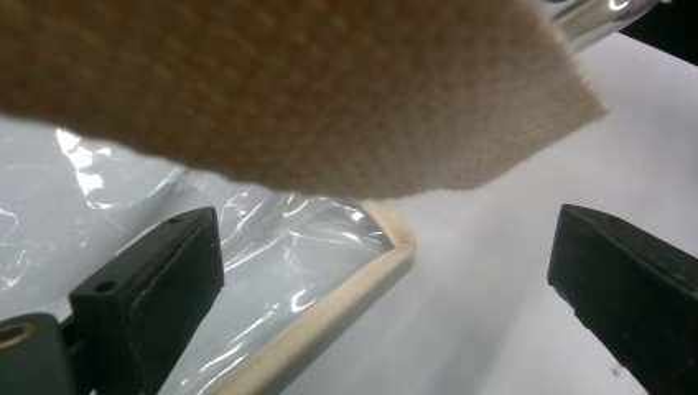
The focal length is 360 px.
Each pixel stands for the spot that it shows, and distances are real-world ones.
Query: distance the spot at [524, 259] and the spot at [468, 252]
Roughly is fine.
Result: approx 3 cm
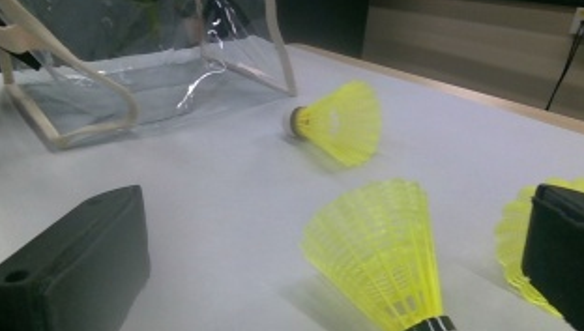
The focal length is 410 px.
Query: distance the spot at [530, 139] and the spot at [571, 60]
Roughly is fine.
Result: approx 114 cm
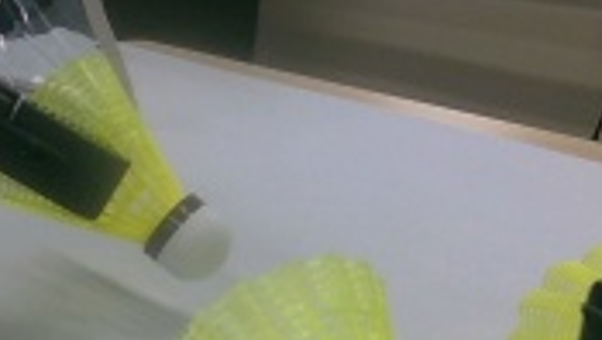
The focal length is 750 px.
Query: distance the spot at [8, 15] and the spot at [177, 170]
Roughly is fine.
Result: approx 13 cm
